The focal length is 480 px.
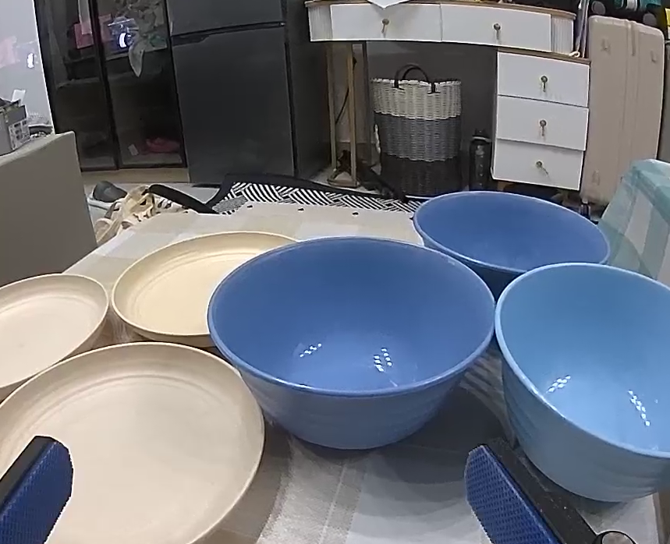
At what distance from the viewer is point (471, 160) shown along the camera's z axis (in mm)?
1773

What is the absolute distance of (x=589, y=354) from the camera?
29.5 centimetres

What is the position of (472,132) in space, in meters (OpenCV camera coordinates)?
(0.563, -0.565, 1.828)

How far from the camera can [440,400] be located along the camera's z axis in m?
0.24

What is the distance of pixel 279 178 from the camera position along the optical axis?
1.85 meters

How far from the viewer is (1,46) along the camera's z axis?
6.138 ft

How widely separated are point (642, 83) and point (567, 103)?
1.014ft

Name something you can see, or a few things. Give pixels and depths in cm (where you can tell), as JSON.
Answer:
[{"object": "woven basket", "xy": [415, 125], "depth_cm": 165.3}, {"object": "dark grey fridge", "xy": [239, 5], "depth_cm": 155.5}, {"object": "glass-fronted cabinet", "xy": [91, 5]}]

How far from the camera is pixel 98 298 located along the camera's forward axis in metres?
0.43

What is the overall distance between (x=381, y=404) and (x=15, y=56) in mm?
2635

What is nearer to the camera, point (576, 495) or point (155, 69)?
point (576, 495)

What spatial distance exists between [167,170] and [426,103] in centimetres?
118.5

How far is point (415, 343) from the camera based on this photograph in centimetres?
31.9

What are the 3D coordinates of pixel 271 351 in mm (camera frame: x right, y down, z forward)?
(-42, 54, 317)

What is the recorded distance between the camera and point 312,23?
161.5 cm

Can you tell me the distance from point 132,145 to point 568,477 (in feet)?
7.41

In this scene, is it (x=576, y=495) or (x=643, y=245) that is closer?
(x=576, y=495)

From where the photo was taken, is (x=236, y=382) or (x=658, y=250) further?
(x=658, y=250)
